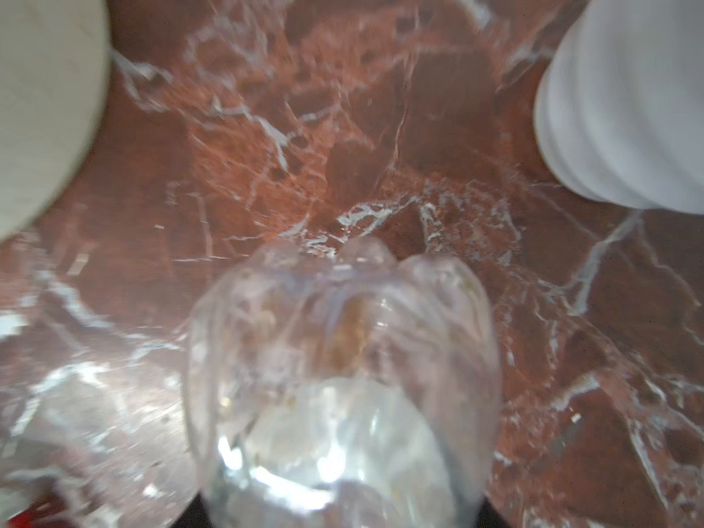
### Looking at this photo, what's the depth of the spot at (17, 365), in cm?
15.3 centimeters

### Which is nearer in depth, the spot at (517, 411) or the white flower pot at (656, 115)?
the white flower pot at (656, 115)

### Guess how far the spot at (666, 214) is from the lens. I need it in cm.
17.7 centimeters

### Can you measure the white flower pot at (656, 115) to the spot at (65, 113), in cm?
23.6 centimeters

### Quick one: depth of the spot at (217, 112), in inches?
6.2 inches

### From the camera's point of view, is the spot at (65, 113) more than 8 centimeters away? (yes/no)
yes

